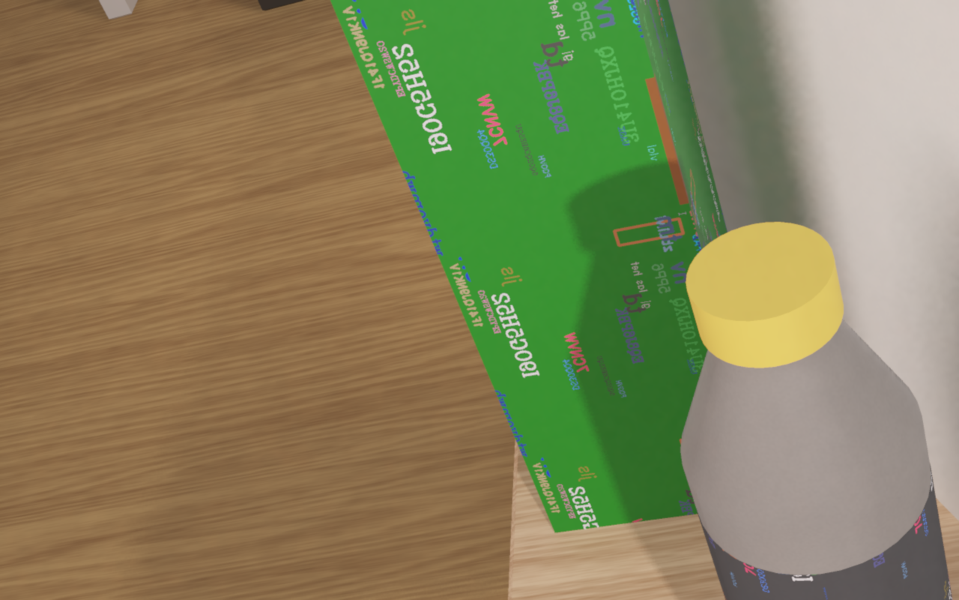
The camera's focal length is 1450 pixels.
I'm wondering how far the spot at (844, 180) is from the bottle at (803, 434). about 0.112 m
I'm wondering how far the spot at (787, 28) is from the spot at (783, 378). about 0.119 m
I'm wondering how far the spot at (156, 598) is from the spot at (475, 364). about 0.425 m
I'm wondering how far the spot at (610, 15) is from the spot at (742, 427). about 0.106 m
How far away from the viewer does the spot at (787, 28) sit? about 0.376 m
